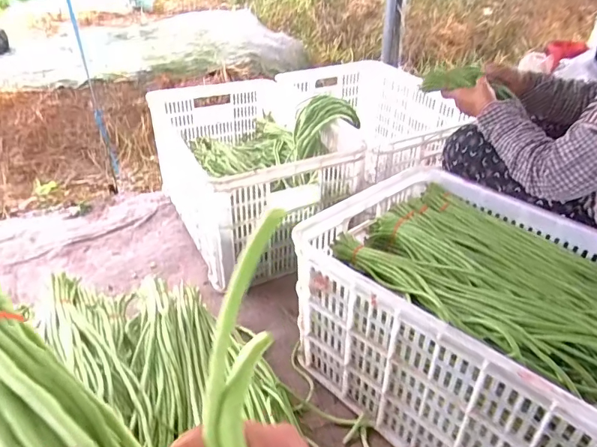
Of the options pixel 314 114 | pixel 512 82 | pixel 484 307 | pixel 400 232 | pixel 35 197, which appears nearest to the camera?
pixel 484 307

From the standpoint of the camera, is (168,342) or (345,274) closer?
(345,274)

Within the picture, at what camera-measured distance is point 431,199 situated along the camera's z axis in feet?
3.01

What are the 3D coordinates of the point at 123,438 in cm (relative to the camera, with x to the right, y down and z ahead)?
(-10.5, 12.9, 26.2)

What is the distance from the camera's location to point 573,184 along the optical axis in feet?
2.52

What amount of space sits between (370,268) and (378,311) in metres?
0.09

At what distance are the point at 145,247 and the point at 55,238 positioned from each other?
273mm

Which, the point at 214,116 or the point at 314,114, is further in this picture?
the point at 214,116

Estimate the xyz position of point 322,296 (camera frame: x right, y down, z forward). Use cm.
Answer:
(4.2, 12.7, 75.9)

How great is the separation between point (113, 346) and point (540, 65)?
8.239 feet

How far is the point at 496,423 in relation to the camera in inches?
23.17

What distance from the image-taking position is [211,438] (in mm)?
244

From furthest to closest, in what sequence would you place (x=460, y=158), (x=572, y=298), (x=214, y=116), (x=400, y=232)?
(x=214, y=116) > (x=460, y=158) > (x=400, y=232) > (x=572, y=298)

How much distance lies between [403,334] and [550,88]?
69.9 centimetres

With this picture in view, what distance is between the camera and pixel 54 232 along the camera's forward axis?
4.291ft

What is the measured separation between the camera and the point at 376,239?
845 mm

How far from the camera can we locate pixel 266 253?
1.08m

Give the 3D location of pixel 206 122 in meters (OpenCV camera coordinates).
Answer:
(-0.293, -0.322, 1.393)

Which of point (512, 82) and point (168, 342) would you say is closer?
point (168, 342)

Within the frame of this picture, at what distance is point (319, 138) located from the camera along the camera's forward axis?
1.19m

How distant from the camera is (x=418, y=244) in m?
0.78

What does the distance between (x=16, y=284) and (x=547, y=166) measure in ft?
3.99
